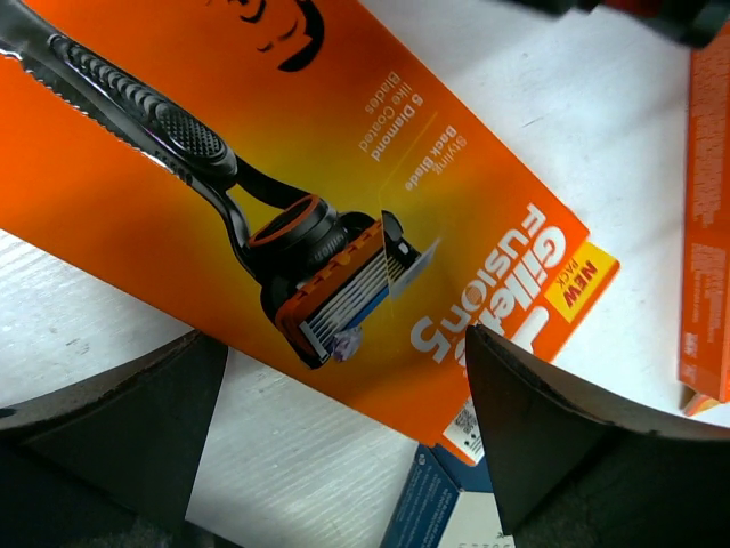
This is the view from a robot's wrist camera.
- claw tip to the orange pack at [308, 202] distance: 2 in
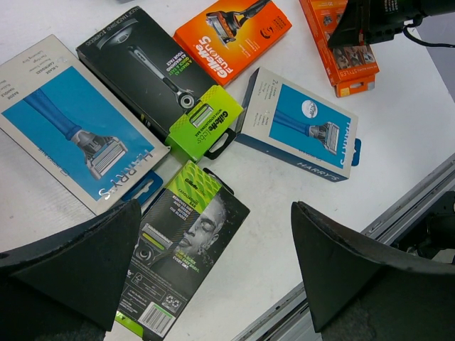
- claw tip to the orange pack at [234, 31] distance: 14 in
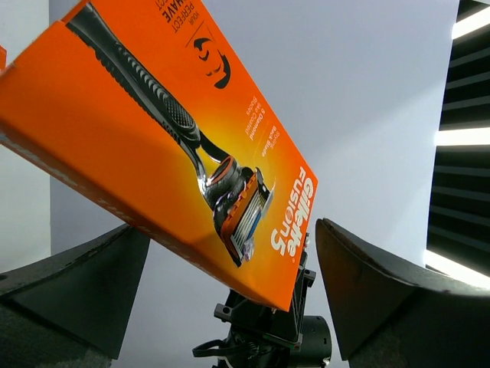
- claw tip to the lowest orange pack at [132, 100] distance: 3 in
